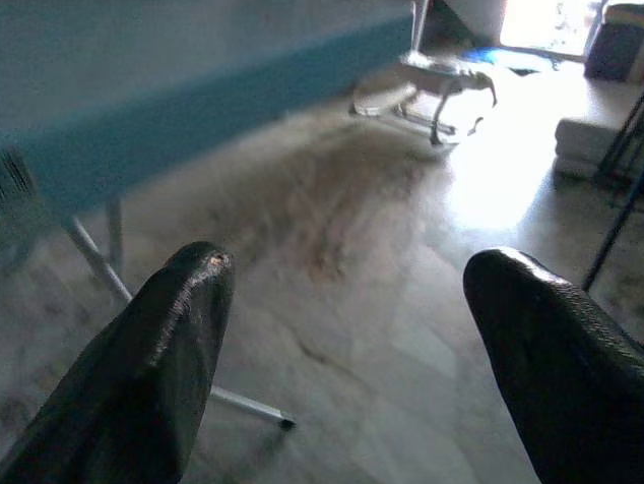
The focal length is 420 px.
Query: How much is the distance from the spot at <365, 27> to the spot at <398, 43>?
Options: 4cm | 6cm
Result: 6cm
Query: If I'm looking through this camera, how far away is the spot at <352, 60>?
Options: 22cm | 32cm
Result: 32cm
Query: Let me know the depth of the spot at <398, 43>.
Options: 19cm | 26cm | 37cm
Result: 37cm
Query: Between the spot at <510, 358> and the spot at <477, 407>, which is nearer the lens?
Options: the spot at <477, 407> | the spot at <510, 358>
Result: the spot at <510, 358>
